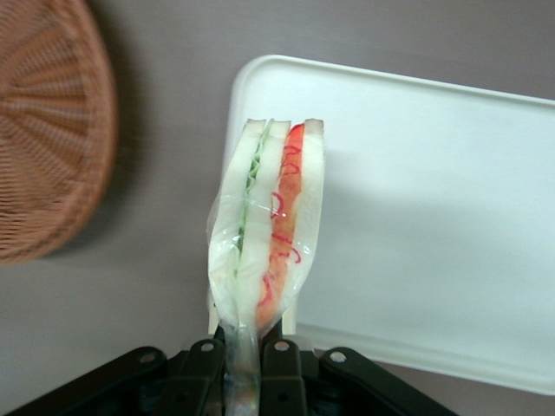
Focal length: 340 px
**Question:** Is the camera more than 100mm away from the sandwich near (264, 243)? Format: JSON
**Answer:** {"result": true}

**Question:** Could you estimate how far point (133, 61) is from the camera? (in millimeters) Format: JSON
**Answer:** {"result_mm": 294}

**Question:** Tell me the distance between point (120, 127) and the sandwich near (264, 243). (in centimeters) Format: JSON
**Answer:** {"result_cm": 24.2}

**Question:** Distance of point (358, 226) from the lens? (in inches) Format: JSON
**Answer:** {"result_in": 12.3}

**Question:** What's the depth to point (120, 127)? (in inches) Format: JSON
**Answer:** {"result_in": 12.2}

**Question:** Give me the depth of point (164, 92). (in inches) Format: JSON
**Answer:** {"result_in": 11.8}

